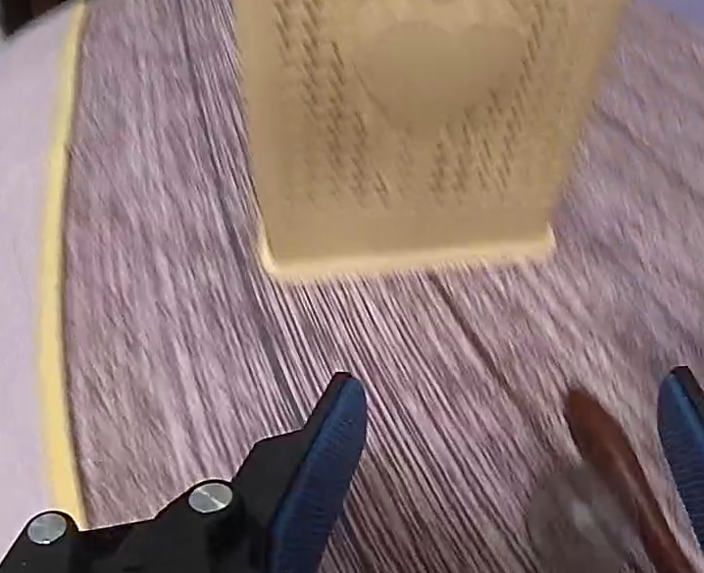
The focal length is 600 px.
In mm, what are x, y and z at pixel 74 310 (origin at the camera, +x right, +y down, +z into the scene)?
(-124, 13, 246)

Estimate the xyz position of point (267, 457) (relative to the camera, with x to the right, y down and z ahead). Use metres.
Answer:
(-0.015, 0.028, 0.097)

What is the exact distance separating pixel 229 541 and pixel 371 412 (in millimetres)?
137

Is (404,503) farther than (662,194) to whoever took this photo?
No

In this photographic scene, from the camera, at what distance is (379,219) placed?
24.1 centimetres

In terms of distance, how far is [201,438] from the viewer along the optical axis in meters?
0.207

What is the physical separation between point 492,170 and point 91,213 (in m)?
0.200

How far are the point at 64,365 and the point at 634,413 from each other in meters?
0.225

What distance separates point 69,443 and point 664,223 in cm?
29.5

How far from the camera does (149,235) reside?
277mm

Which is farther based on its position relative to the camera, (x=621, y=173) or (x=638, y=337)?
(x=621, y=173)

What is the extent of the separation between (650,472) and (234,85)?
32.7cm

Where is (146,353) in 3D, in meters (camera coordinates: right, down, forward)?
(-0.084, 0.028, 0.232)

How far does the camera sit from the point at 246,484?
91 millimetres

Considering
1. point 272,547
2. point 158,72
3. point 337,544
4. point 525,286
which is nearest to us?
point 272,547

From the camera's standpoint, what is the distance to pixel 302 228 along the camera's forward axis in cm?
24.1

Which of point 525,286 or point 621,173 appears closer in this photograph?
point 525,286

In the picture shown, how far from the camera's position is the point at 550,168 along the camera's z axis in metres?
0.230

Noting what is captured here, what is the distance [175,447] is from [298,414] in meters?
0.047

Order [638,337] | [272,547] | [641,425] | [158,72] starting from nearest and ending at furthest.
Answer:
[272,547]
[641,425]
[638,337]
[158,72]

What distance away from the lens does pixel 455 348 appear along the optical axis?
232 millimetres

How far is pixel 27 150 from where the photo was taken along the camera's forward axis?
326 mm

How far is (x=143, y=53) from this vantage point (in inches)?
16.00
